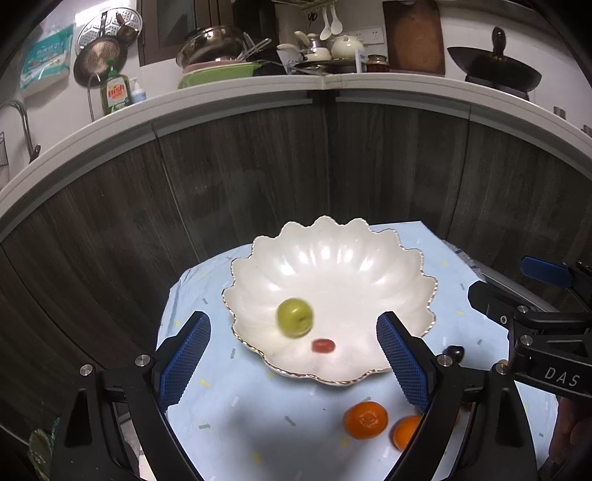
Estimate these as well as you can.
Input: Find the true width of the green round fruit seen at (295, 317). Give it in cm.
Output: Probably around 4.7 centimetres.
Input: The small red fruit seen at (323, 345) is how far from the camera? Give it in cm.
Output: Close to 26.5 centimetres.
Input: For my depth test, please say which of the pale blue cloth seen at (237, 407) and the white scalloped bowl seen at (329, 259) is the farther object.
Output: The white scalloped bowl is further.
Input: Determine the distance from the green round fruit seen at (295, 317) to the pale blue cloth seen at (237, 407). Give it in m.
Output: Roughly 0.135 metres.
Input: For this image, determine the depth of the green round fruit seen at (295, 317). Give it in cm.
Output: About 26.7 centimetres from the camera.
